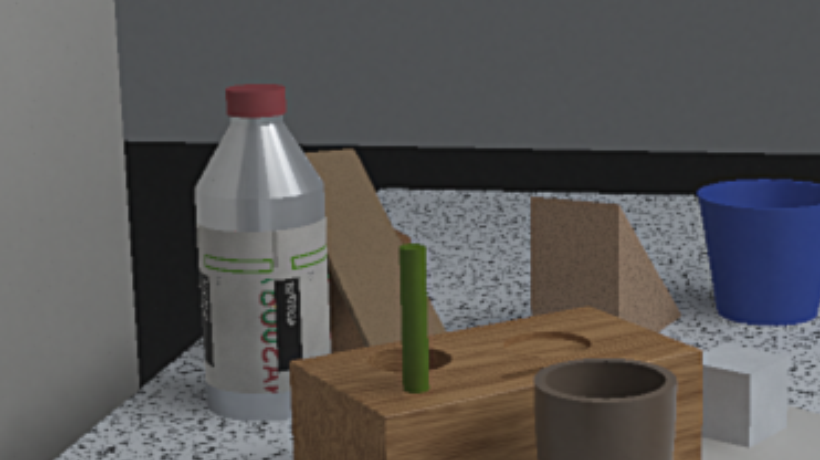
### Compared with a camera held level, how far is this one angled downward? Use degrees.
13

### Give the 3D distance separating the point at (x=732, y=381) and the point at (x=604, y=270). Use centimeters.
15.5

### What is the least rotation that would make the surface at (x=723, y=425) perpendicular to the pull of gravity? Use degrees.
90

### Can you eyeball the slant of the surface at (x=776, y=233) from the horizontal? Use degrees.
80

